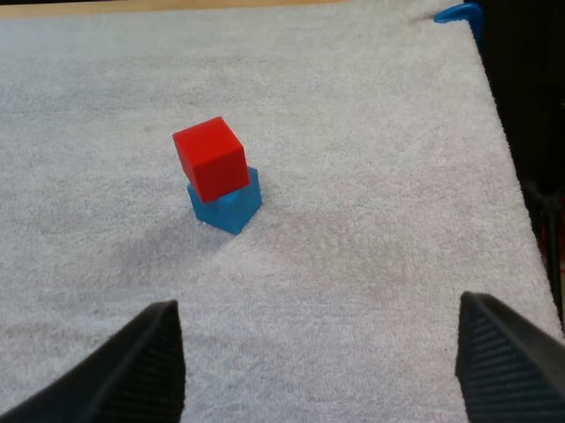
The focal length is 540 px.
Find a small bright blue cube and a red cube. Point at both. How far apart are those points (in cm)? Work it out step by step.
Small bright blue cube: pixel (230, 211), depth ≈ 39.4 cm
Red cube: pixel (208, 149), depth ≈ 36.7 cm
Gap in the image plane ≈ 4.4 cm
Depth gap = 39.4 - 36.7 = 2.7 cm
Distance = √(gap in the image plane² + depth gap²) = √(4.4² + 2.7²) = 5.2 cm
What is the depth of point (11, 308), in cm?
37.4
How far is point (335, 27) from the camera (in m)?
0.614
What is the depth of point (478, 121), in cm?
48.1
